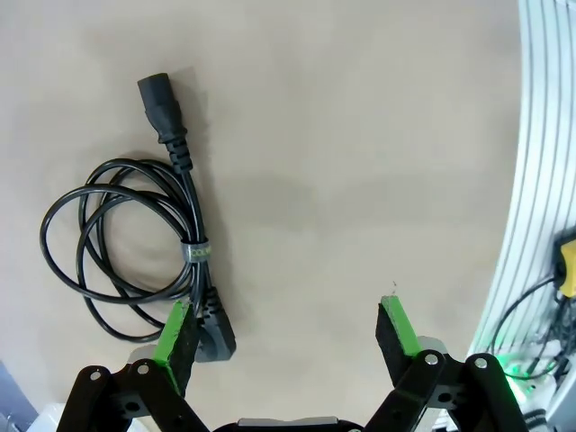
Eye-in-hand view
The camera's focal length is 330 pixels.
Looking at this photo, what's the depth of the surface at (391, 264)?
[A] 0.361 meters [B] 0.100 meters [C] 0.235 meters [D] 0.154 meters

C

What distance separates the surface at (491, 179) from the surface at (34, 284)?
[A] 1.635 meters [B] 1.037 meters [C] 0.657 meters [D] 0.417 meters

D

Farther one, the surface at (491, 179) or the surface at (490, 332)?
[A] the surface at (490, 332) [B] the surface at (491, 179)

A

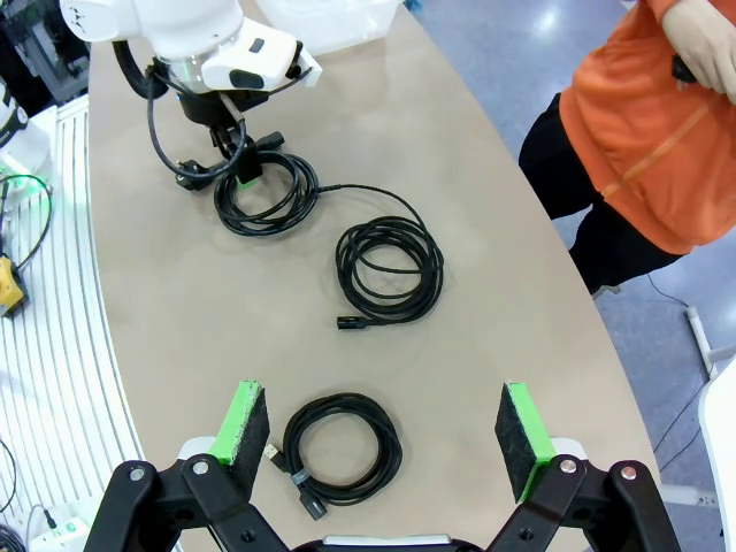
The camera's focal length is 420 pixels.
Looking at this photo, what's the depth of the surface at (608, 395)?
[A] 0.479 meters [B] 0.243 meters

A

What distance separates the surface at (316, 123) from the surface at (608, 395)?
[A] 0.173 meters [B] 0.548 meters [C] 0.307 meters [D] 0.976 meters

B

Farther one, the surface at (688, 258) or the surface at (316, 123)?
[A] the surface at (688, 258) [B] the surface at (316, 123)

A

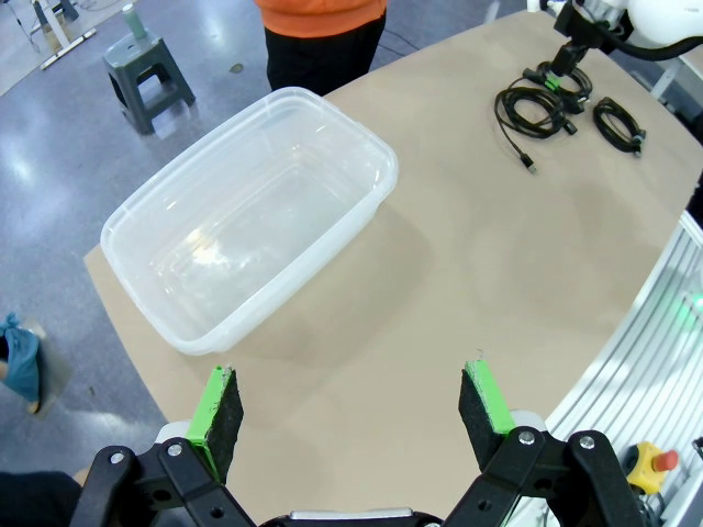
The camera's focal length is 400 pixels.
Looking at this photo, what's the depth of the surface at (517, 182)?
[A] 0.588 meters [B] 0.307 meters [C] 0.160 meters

A

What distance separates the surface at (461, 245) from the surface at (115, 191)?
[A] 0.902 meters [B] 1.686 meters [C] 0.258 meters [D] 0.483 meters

B

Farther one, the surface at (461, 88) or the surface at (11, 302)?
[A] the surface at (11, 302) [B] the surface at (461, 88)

A

